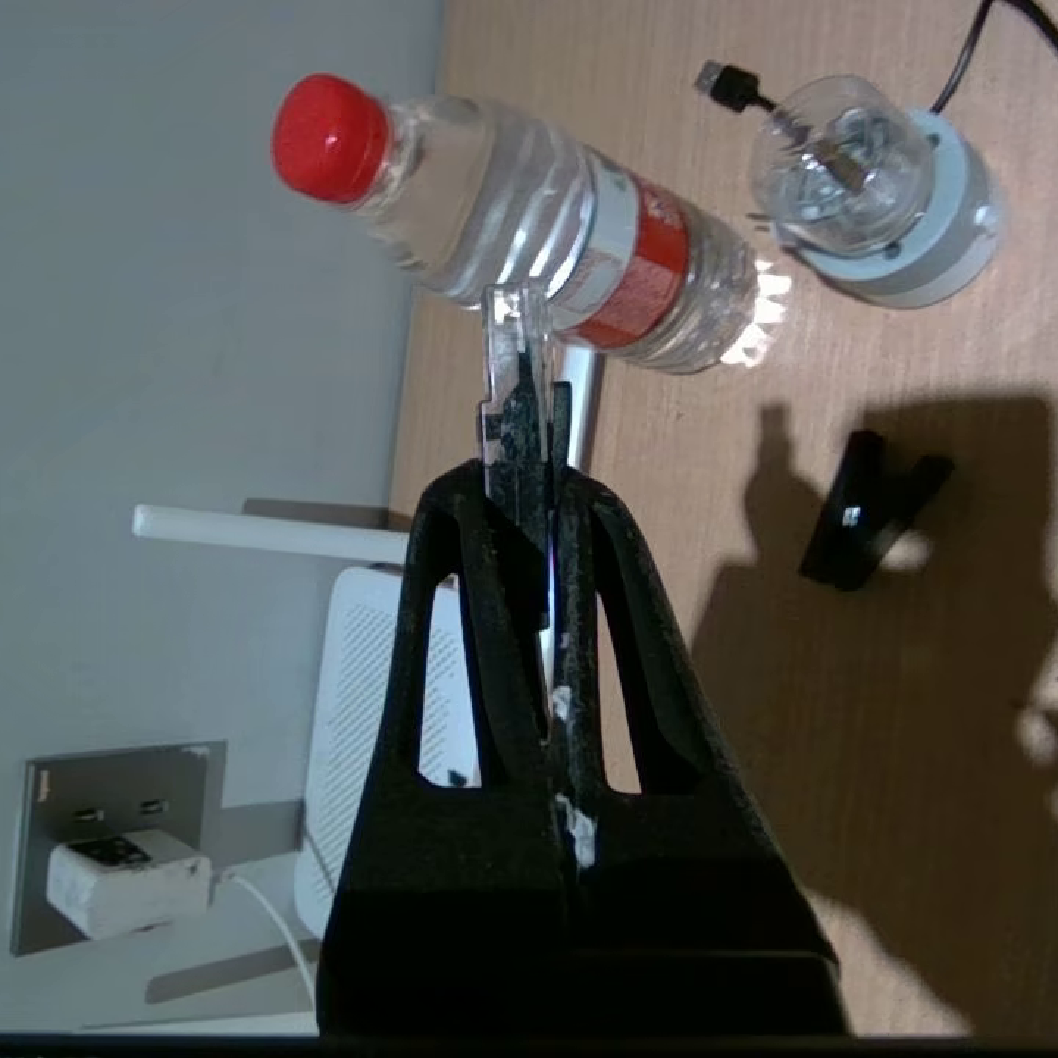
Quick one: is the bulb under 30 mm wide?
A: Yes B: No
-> B
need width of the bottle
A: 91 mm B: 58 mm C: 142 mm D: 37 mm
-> B
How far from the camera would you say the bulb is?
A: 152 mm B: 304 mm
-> B
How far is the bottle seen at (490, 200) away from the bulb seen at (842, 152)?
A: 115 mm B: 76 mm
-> A
